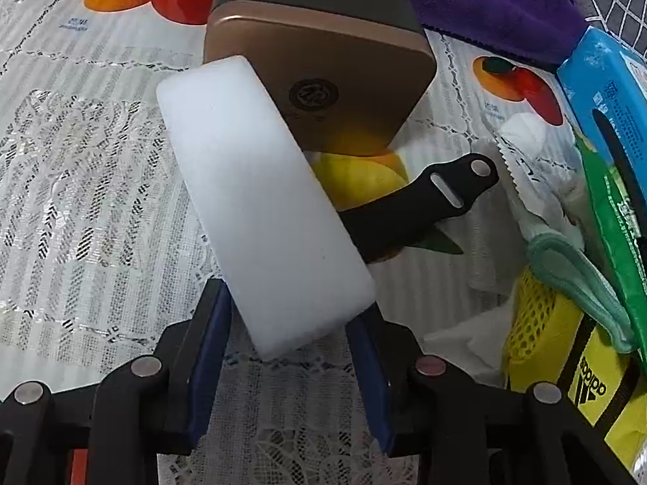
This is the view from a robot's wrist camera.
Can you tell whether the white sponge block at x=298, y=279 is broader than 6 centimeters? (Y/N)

N

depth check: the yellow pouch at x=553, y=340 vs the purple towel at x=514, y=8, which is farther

Probably the purple towel.

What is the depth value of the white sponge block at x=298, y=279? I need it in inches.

That's 3.6 inches.

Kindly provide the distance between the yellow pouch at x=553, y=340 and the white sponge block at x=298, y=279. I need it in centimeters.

8.7 centimeters or so.

